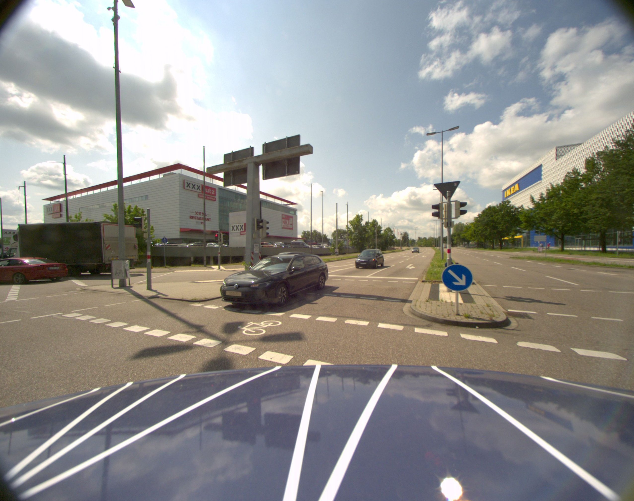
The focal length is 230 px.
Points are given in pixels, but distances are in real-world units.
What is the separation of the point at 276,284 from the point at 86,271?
18318 mm

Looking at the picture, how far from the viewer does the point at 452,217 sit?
800 centimetres

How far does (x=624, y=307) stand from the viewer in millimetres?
6986

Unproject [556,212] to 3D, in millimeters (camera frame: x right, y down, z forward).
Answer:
(42966, -6797, 40065)

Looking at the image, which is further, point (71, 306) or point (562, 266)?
point (562, 266)

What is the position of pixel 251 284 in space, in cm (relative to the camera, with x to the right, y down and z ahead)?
(-175, 90, 610)

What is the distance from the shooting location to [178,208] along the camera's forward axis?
2955 inches

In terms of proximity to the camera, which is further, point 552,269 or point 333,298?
point 552,269

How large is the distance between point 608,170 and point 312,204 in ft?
137

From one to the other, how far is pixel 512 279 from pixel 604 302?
5854mm

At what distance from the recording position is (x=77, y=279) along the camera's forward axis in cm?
1565

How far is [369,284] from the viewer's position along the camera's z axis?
12590 mm

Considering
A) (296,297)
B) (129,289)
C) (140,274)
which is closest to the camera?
(296,297)

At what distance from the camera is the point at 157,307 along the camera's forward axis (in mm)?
7431

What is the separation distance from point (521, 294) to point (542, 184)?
103 meters

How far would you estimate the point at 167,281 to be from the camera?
1352 centimetres

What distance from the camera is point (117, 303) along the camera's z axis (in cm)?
809

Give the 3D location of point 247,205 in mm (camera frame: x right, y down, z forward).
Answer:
(-3215, -2093, 10465)

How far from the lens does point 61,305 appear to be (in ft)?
25.9

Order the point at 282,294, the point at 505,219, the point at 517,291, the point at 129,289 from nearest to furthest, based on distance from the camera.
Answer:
the point at 282,294 → the point at 517,291 → the point at 129,289 → the point at 505,219

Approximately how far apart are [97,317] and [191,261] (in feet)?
113

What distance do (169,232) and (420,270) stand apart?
273ft
